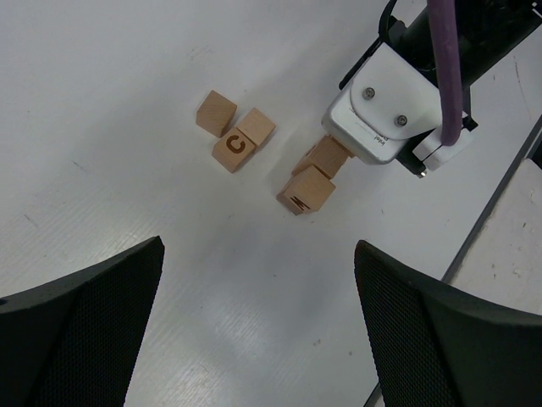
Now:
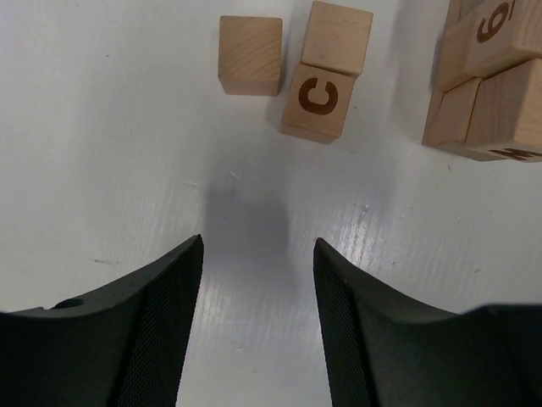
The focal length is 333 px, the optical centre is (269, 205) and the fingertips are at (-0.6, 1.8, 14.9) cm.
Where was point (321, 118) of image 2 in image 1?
[232, 153]
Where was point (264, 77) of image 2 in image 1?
[216, 124]
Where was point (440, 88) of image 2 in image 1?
[292, 174]
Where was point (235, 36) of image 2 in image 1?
[213, 100]
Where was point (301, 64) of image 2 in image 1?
[236, 128]
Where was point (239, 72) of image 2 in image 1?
[206, 115]
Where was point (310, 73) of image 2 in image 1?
[237, 133]
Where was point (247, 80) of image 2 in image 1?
[208, 120]
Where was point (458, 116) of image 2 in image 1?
[289, 183]
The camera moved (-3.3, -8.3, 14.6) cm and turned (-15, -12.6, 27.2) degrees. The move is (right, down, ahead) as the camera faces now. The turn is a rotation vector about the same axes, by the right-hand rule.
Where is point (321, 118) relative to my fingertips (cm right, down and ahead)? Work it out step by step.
Match in image 1: (232, 153)
Lens distortion: small
Without the rotation = (232, 153) rotated by (15, 12.6, -27.2) degrees = (261, 69)
Shift in x = 261 - 321 = -60 px
Pixels from centre = 261 - 269 = -8 px
Depth = (focal length * move right - pixels from centre * move ahead) / shift = (333 * (-3.3) - (-8) * 14.6) / (-60) = (-1098.9 - (-116.8)) / (-60) = -982.1 / (-60) = 16.4 cm
Right of the camera = (x - centre x) * depth / focal length = (321 - 269) * 16.4 / 333 = 2.6 cm
Down from the camera = (y - centre y) * depth / focal length = (118 - 205) * 16.4 / 333 = -4.3 cm
From the fingertips = (right, down, depth) - fingertips = (2.6, -4.3, 16.4) - (-0.6, 1.8, 14.9) = (3.2, -6.1, 1.5) cm
Between the fingers? no
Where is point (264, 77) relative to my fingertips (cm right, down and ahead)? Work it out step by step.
Match in image 1: (216, 124)
Lens distortion: small
Without the rotation = (216, 124) rotated by (15, 12.6, -27.2) degrees = (231, 49)
Shift in x = 231 - 264 = -33 px
Pixels from centre = 231 - 269 = -38 px
Depth = (focal length * move right - pixels from centre * move ahead) / shift = (333 * (-3.3) - (-38) * 14.6) / (-33) = (-1098.9 - (-554.8)) / (-33) = -544.1 / (-33) = 16.5 cm
Right of the camera = (x - centre x) * depth / focal length = (264 - 269) * 16.5 / 333 = -0.2 cm
Down from the camera = (y - centre y) * depth / focal length = (77 - 205) * 16.5 / 333 = -6.3 cm
From the fingertips = (right, down, depth) - fingertips = (-0.2, -6.3, 16.5) - (-0.6, 1.8, 14.9) = (0.4, -8.1, 1.6) cm
Between the fingers? no
